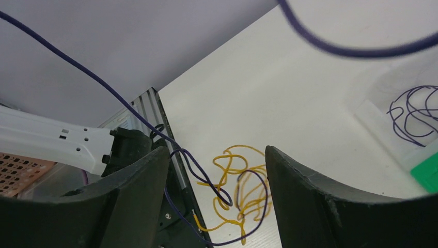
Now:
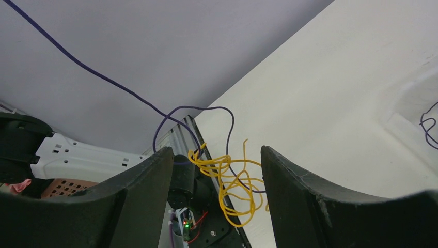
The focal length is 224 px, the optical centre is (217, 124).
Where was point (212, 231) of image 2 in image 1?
[167, 214]
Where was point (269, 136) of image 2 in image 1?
[237, 116]
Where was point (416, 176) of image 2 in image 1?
[377, 165]
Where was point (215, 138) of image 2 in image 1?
[179, 114]
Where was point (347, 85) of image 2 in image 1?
[321, 68]
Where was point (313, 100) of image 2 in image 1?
[285, 81]
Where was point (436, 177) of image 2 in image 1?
[395, 166]
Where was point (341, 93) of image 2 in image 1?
[314, 75]
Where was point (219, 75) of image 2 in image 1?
[189, 45]
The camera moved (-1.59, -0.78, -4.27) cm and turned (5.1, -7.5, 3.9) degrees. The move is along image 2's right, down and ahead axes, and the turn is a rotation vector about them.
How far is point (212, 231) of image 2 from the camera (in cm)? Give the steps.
In image 1: (167, 214)
Lens distortion: small
Without the rotation = (167, 214) rotated by (-5.1, 7.5, -3.9) degrees = (203, 238)
Disparity in x = 203 - 212 = -9 px, too small to triangulate
Depth by eye: about 44.5 cm
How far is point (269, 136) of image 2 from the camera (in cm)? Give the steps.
In image 1: (237, 116)
Lens distortion: small
Without the rotation = (237, 116) rotated by (-5.1, 7.5, -3.9) degrees = (267, 134)
Disparity in x = 267 - 269 = -2 px, too small to triangulate
Depth by eye: about 50.6 cm
